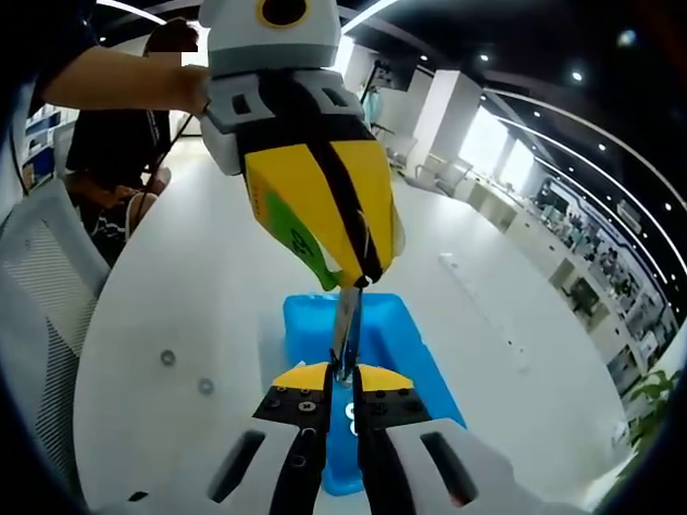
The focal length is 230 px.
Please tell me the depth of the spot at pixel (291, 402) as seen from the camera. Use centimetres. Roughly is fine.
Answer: 7 cm
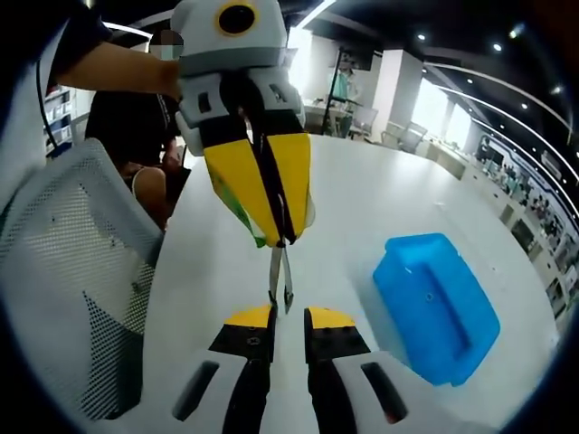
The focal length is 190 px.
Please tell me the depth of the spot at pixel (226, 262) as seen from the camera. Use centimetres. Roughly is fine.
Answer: 19 cm
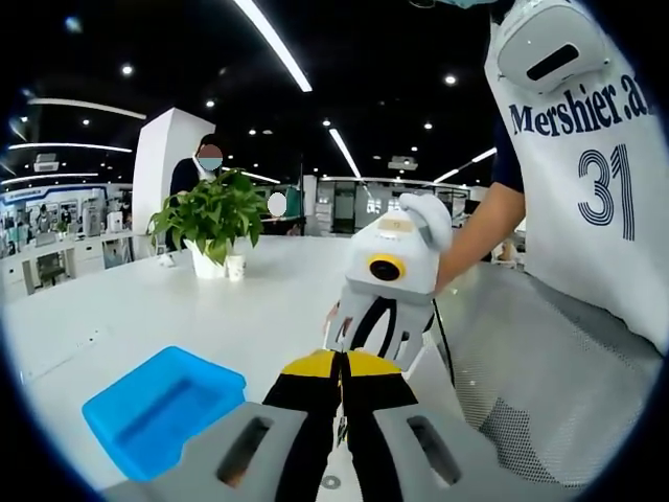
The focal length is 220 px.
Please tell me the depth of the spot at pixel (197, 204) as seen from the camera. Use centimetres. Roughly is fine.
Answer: 53 cm
